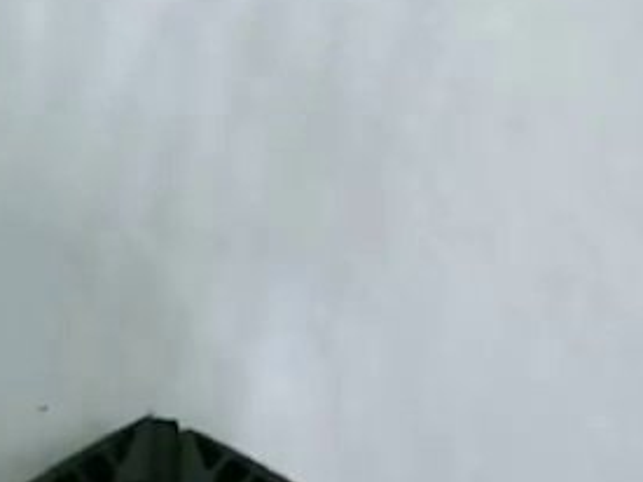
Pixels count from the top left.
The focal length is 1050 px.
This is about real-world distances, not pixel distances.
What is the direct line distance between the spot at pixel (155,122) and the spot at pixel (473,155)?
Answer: About 1.5 in, straight-line.
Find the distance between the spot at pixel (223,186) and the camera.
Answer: I'd say 5.1 in.
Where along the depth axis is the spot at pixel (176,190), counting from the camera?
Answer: Estimated at 5.1 in.
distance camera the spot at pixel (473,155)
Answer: Around 5.1 in.
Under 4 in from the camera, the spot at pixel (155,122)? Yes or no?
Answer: no
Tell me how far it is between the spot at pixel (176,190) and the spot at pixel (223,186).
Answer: Straight line: 0.2 in.
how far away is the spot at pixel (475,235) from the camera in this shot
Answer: Roughly 5.1 in.
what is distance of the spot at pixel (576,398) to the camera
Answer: 5.1 in, roughly.
